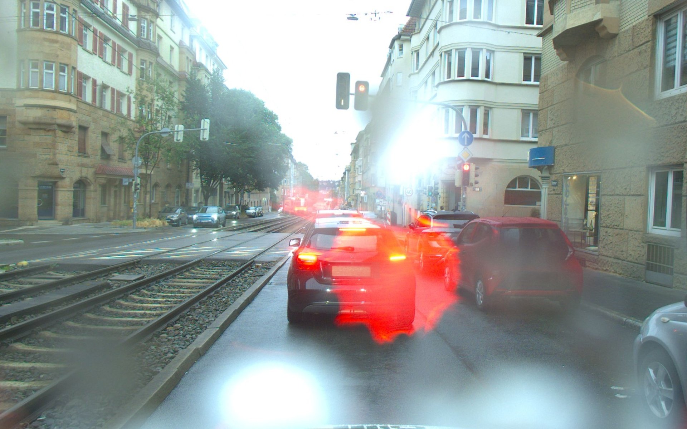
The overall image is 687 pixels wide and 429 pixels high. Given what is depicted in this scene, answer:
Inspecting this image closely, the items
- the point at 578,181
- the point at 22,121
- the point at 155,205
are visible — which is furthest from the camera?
the point at 155,205

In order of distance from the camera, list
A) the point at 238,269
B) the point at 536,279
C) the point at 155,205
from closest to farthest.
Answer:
1. the point at 536,279
2. the point at 238,269
3. the point at 155,205

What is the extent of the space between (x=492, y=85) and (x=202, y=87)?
33.1m

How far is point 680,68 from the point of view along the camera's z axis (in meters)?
12.0

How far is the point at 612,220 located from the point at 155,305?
35.6 feet

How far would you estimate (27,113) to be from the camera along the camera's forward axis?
3316 centimetres

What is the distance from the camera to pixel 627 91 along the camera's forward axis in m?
13.7

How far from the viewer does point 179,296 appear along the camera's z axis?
432 inches

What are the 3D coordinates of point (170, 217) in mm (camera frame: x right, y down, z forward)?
(-13531, 471, 43753)

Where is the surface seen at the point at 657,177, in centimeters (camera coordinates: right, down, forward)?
(677, -69, 1270)

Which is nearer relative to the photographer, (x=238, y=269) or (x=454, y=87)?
(x=238, y=269)

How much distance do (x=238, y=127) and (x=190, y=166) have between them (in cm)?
1282

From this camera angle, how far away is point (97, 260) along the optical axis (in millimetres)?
14890

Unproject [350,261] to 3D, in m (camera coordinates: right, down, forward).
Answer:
(0.02, 0.63, 7.55)

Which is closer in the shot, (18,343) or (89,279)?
(18,343)

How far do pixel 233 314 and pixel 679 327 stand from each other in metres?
5.53

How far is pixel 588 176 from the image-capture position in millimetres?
18967

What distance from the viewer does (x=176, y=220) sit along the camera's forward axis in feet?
144

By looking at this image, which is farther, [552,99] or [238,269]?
[552,99]

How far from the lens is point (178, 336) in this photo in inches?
274

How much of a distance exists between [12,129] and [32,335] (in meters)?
31.3

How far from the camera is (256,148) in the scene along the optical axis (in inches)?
2296

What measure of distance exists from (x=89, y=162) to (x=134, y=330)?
33.9 metres
